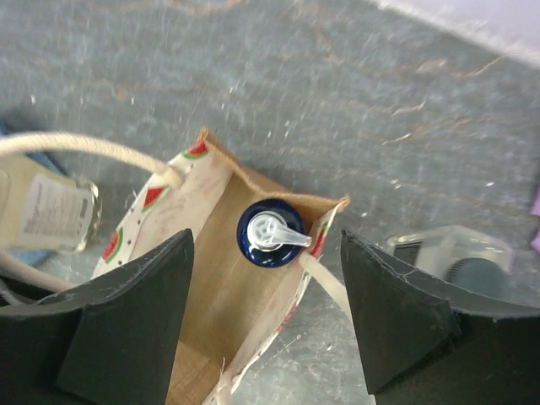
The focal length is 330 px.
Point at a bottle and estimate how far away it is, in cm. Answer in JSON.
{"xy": [49, 210], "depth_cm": 31.9}
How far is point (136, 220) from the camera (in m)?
0.269
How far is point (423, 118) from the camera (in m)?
0.403
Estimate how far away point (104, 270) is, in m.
0.257
